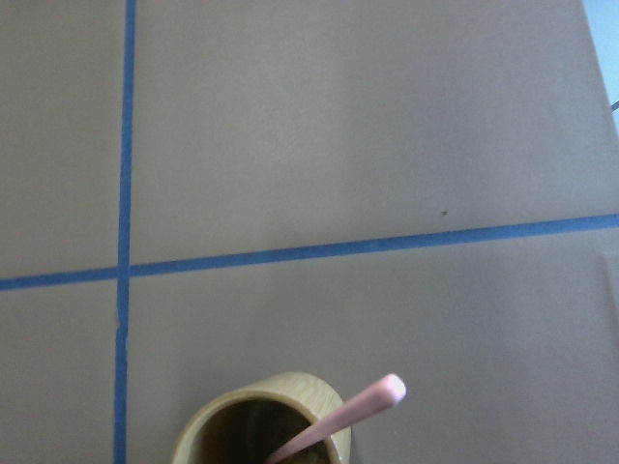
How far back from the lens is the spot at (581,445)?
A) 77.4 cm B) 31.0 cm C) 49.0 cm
B
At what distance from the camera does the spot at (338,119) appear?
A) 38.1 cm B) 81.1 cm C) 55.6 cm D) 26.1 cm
A
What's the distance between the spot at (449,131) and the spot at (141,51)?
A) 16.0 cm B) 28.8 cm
B
